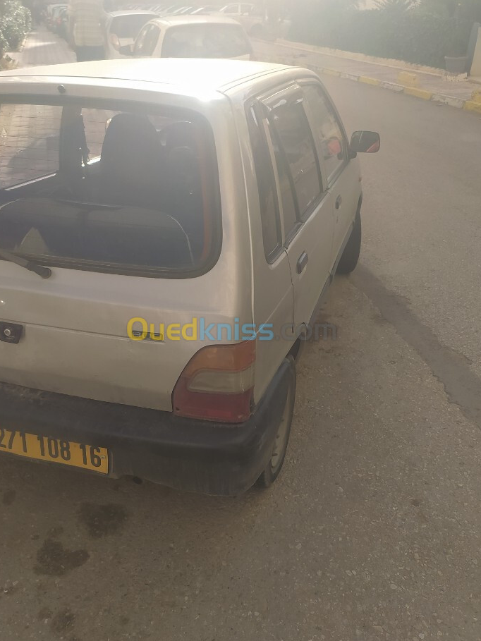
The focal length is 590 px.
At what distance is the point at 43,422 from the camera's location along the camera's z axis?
220 cm

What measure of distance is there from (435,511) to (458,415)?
0.80 metres

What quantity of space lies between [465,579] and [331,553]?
1.71 feet

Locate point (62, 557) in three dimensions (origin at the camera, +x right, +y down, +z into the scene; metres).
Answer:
(-0.71, 0.95, 2.35)

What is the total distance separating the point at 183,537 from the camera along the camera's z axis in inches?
97.8

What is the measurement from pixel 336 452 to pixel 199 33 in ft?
23.1

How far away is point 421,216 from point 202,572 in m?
5.15

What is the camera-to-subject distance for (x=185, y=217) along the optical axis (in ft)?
6.80

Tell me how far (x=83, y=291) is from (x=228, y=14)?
3721 centimetres

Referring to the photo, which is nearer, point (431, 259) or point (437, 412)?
point (437, 412)

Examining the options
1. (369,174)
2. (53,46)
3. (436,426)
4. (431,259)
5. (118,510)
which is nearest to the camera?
(118,510)

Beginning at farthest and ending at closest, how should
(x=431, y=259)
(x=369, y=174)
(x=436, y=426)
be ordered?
(x=369, y=174) > (x=431, y=259) > (x=436, y=426)

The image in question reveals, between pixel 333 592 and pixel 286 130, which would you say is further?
pixel 286 130

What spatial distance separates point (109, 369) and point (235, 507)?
967mm

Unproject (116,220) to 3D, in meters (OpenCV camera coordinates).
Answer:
(-0.44, -0.36, 2.11)

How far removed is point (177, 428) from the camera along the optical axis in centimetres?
212

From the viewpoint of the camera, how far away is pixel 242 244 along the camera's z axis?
202 centimetres

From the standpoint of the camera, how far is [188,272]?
6.60ft

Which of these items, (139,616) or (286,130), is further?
(286,130)

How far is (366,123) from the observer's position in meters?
11.2

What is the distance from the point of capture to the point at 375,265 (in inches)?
208

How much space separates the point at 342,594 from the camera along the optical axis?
7.37ft

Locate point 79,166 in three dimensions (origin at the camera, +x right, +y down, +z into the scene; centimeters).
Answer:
(-76, -73, 281)
